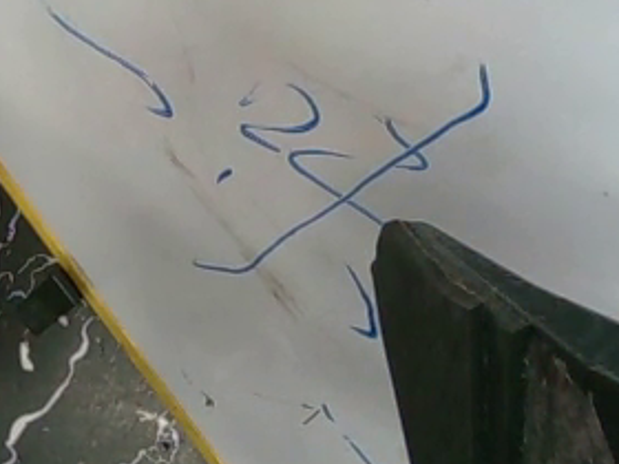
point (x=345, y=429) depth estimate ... 26 centimeters
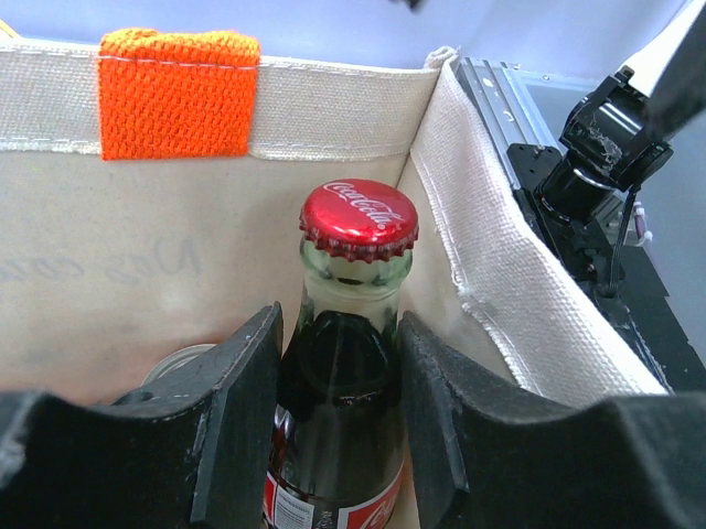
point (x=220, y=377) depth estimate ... 9 centimeters
